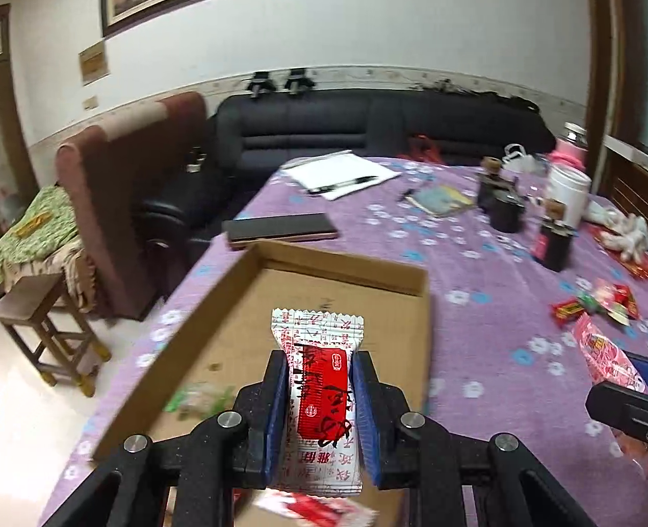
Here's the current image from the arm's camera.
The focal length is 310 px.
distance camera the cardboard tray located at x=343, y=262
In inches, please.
13.6 in.
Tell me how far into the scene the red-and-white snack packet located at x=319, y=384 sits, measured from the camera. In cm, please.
I'd estimate 10.5 cm.
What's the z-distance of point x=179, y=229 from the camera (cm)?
Point x=179, y=229 sits about 118.4 cm away.
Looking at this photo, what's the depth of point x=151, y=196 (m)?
1.209 m.
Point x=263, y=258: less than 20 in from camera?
yes
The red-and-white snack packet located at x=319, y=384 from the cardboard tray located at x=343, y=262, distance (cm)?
They're about 24.6 cm apart.
